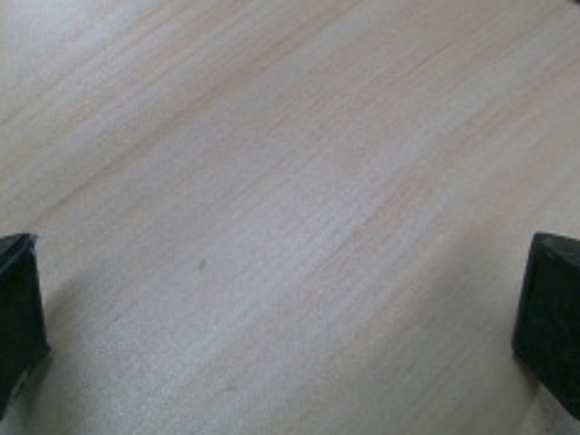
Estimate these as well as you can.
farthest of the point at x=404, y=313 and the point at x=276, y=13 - the point at x=276, y=13
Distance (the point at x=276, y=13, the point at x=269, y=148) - 2 inches
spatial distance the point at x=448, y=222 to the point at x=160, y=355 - 3 inches
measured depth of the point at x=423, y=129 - 5 inches
